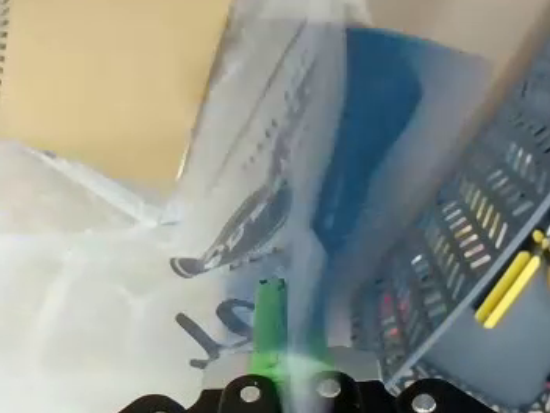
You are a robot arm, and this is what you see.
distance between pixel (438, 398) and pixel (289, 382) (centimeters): 2.9
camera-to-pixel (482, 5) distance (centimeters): 26.3
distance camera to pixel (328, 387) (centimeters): 10.4
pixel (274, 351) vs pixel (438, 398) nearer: pixel (438, 398)
